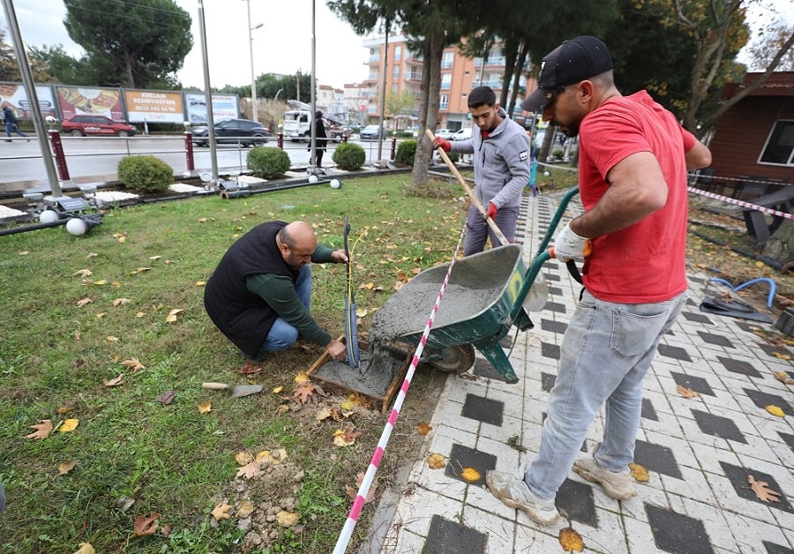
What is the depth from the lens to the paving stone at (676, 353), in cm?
365.8
